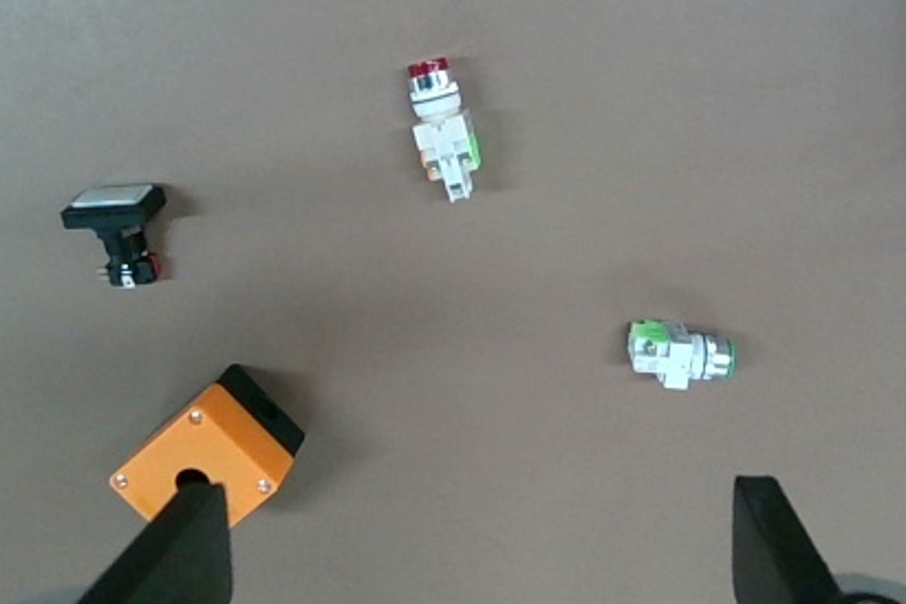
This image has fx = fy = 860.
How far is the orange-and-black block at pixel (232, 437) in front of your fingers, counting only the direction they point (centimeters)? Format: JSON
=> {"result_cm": 32.5}
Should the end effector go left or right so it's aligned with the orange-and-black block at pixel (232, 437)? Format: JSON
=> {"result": "left"}
